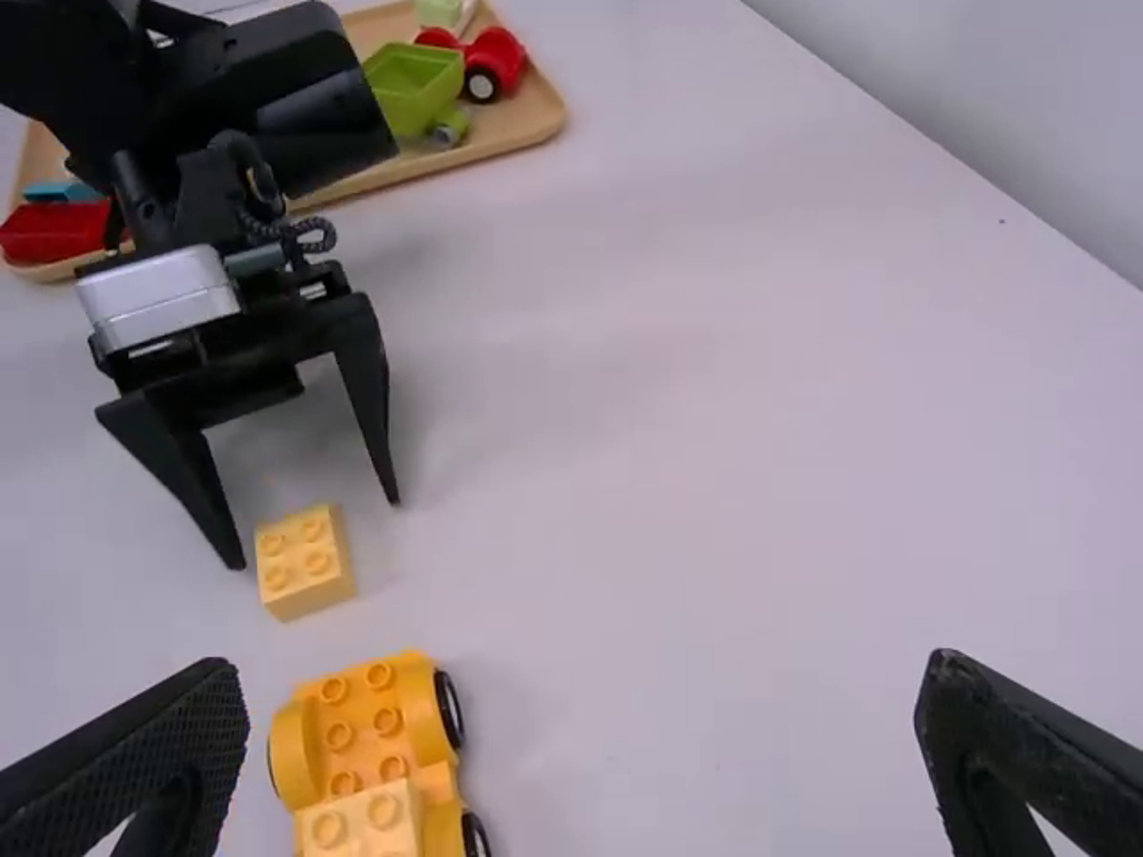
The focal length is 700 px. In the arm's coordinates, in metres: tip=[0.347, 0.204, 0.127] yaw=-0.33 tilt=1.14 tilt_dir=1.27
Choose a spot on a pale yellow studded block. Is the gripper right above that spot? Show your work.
Pale yellow studded block: at (299, 549)
Spot straight below the gripper: below the image
Gap right in the image ≈ -0.122 m
Gap up in the image ≈ 0.108 m
Image right, in the arm's axes = (cos(yaw), sin(yaw)) = (cos(-0.33), sin(-0.33)) = (0.946, -0.324)
Image up, in the arm's axes = (-sin(yaw), cos(yaw)) = (0.324, 0.946)
Move = gap right × image right + gap up × image up = -0.122 × (0.946, -0.324) + 0.108 × (0.324, 0.946) = (-0.080, 0.142) m
Target = tip + move = (0.347, 0.204) + (-0.080, 0.142) = (0.267, 0.346) m
Length of the move = √((-0.080)² + 0.142²) = 0.163 m
Lined up (within 0.02 m)? 0.163 ≥ 0.02, so no
